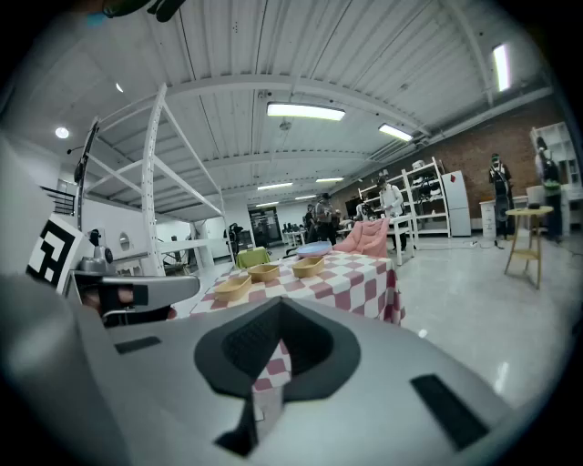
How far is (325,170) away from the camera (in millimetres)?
4740

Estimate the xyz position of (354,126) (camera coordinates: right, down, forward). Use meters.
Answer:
(1.588, -2.376, 2.439)

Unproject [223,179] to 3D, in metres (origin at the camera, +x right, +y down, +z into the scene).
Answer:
(-1.855, -1.632, 3.892)

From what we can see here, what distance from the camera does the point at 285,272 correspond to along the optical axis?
68.7cm

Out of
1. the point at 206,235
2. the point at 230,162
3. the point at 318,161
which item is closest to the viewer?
the point at 206,235

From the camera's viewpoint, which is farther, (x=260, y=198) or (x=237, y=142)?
(x=260, y=198)

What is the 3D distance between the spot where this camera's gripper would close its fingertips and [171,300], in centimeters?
10.6

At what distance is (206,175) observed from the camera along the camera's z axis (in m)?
1.529

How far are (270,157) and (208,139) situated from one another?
146.8 cm

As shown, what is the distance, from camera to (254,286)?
1.869ft

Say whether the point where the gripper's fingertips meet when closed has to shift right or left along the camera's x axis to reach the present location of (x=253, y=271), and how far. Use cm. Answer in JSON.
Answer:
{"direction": "left", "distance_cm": 15.7}

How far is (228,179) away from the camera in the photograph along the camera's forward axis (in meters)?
3.985

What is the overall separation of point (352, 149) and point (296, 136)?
6.603ft

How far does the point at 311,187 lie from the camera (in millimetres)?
5510

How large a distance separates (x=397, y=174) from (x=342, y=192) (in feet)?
8.311

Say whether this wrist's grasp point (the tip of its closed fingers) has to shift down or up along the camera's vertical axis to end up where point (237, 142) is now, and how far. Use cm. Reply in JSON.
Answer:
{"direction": "up", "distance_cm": 189.3}

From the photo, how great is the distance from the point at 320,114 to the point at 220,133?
1.726 m

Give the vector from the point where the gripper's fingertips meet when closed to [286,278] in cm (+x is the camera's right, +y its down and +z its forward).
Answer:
(1.8, 15.3, 49.7)

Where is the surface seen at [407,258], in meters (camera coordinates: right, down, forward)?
(2.339, 0.498, 2.068)

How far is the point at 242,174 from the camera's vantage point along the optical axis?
3870 mm

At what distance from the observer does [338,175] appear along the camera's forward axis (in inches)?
201.75

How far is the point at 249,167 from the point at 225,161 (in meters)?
0.864

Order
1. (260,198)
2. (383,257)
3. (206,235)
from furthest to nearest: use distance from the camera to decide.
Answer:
(260,198), (206,235), (383,257)

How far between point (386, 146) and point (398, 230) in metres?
3.060

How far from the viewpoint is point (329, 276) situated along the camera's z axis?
51.2 cm

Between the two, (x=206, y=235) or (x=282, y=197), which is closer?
(x=206, y=235)

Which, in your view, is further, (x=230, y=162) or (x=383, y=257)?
(x=230, y=162)
